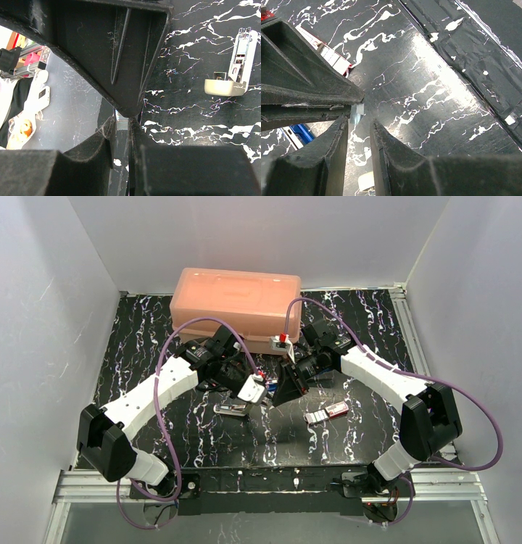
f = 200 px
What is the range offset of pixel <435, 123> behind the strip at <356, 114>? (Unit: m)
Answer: 0.178
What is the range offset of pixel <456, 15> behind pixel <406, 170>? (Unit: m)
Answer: 0.296
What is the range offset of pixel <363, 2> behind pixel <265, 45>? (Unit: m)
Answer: 0.253
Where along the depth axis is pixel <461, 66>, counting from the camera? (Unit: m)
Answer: 0.329
